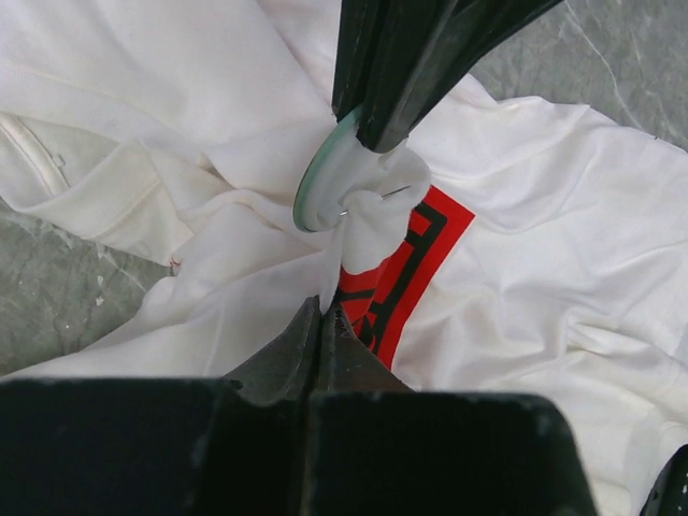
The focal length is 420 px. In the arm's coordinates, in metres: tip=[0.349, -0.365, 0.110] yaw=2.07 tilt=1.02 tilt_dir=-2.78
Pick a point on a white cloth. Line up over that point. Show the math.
White cloth: pixel (557, 300)
Spot straight below the gripper: (301, 310)
Offset right in the picture: about 0.158 m
Offset up in the picture: about 0.007 m
Picture right, in the arm's axes = (cos(yaw), sin(yaw)) = (cos(2.07), sin(2.07)) = (-0.479, 0.878)
Picture up, in the arm's axes = (-sin(yaw), cos(yaw)) = (-0.878, -0.479)
Move = offset right * picture right + offset up * picture up = 0.158 * (-0.479, 0.878) + 0.007 * (-0.878, -0.479) = (-0.082, 0.135) m
New position = tip + move = (0.349, -0.365) + (-0.082, 0.135) = (0.267, -0.230) m
Length of the move = sqrt((-0.082)^2 + 0.135^2) = 0.158 m
Lined up to begin with (within 0.02 m)? 0.158 >= 0.02, so no
